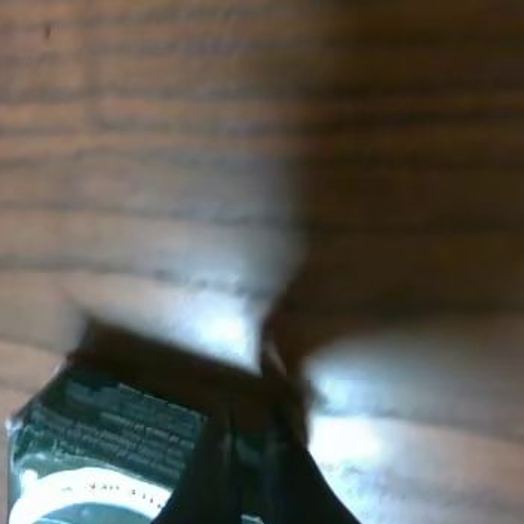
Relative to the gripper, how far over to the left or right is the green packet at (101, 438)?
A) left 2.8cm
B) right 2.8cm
A)
